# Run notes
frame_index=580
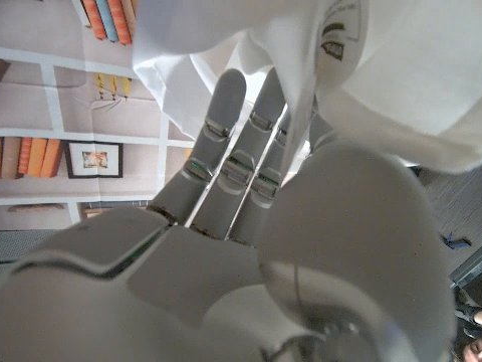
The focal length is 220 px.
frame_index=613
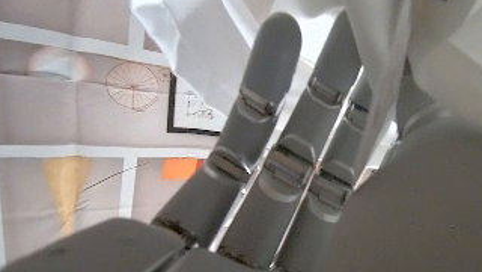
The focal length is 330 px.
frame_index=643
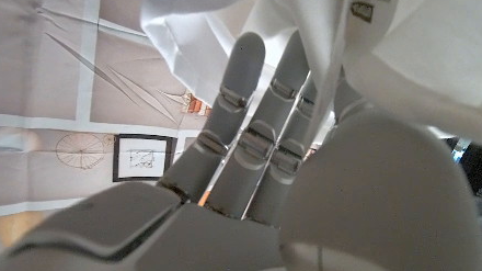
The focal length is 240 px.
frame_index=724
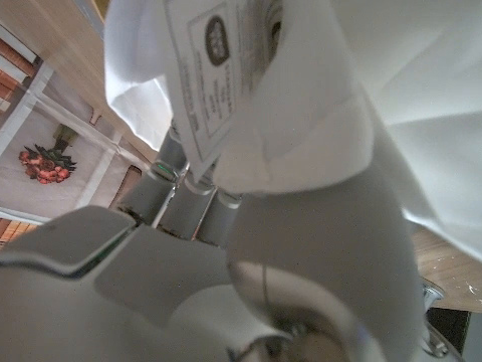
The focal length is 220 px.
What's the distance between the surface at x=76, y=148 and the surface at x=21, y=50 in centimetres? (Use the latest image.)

The distance from the surface at x=76, y=148 to the surface at x=21, y=50 is 17.3 cm.

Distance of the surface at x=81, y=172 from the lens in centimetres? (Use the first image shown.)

Along the camera's viewing axis, the surface at x=81, y=172 is 57.3 cm out.

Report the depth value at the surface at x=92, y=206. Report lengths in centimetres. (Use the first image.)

The distance from the camera to the surface at x=92, y=206 is 63.3 cm.

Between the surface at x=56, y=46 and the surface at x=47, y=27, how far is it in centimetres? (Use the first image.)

In the real scene, the surface at x=47, y=27 and the surface at x=56, y=46 are separated by 2.6 cm, point to point.

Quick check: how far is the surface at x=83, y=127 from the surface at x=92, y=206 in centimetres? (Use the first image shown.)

The surface at x=92, y=206 lies at a distance from the surface at x=83, y=127 of about 21.0 cm.

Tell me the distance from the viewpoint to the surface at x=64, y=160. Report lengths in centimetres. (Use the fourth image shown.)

The camera sees the surface at x=64, y=160 at a depth of 44.9 cm.

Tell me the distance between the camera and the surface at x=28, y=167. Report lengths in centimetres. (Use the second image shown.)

From the lens, the surface at x=28, y=167 is about 53.6 cm away.

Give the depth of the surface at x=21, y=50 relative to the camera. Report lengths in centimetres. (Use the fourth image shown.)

From the lens, the surface at x=21, y=50 is about 34.7 cm away.

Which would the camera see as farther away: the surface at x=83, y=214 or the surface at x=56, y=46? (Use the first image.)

From the camera's viewpoint, the farther of the surface at x=83, y=214 and the surface at x=56, y=46 is the surface at x=83, y=214.

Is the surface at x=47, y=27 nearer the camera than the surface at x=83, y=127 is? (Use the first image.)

Yes.

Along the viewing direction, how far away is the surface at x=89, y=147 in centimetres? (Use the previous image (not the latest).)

From the lens, the surface at x=89, y=147 is about 48.9 cm away.

